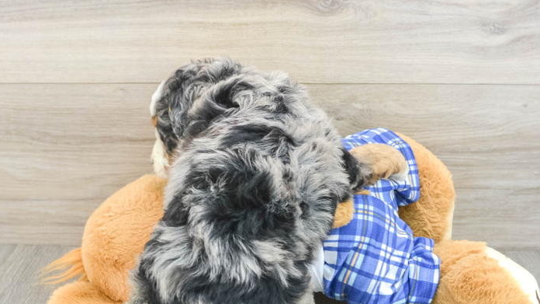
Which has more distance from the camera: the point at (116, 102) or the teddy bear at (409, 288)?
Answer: the point at (116, 102)
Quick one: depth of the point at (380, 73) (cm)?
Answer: roughly 69.5 centimeters
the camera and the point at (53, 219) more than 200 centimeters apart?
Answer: no
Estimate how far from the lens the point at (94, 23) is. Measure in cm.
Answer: roughly 68.2 centimeters
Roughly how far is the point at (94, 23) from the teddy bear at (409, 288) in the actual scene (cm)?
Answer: roughly 39.1 centimeters
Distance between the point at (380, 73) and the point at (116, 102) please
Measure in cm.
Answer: roughly 26.8 centimeters
